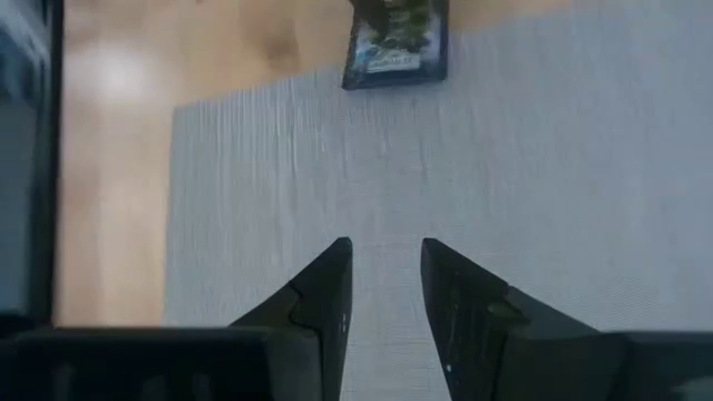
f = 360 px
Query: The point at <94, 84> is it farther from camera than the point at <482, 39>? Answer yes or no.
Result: yes
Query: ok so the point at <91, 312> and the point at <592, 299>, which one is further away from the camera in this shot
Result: point at <91, 312>
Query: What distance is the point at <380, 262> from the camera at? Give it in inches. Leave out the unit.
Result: 8.4
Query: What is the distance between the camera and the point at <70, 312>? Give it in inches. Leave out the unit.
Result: 10.4
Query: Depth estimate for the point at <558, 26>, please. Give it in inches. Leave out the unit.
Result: 8.6
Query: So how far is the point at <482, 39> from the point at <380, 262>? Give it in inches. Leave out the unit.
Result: 6.1
